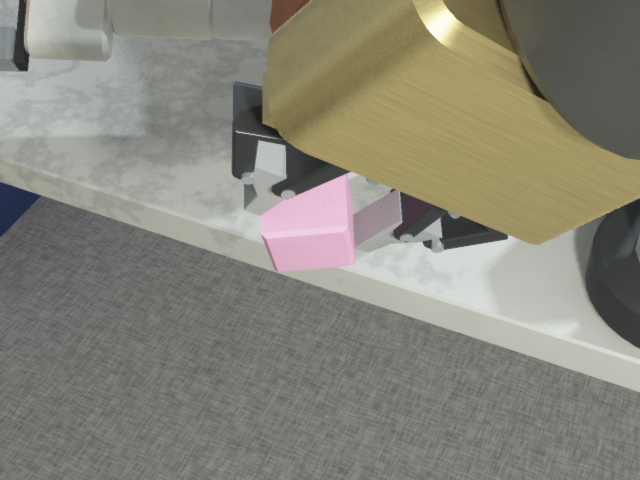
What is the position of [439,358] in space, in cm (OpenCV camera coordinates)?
(21.7, 21.6, 176.1)

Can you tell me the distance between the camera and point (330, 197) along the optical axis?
317mm

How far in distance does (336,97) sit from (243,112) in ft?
0.136

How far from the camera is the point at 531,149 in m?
0.260

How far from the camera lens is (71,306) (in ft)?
6.122

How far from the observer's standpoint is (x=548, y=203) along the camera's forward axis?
0.288 meters

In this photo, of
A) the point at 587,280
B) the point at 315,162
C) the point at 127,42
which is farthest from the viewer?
the point at 127,42

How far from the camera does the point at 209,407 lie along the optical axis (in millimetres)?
1693

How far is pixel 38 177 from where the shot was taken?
0.753 metres

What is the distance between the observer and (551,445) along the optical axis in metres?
1.626

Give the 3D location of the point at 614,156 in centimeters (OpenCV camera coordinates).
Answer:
(8.1, -2.3, 26.5)

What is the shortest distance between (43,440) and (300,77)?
1.528 meters

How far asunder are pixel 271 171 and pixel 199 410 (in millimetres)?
1445

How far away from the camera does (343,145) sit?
0.838ft

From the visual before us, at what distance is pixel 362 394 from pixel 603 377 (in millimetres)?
1100

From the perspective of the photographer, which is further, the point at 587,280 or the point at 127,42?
the point at 127,42

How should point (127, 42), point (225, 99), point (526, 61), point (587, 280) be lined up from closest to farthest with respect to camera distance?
1. point (526, 61)
2. point (587, 280)
3. point (225, 99)
4. point (127, 42)

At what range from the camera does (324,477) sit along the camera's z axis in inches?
62.61

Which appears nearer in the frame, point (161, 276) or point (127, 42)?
point (127, 42)

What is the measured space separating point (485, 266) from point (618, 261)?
0.296 feet

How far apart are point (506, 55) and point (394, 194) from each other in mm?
107

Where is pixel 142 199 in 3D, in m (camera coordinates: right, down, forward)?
(-0.132, -0.030, 0.720)
